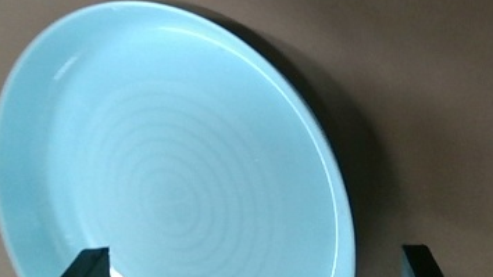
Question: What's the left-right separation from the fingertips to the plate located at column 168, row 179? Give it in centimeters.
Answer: 4.3 left

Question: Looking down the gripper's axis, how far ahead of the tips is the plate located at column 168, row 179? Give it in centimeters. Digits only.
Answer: 7.8

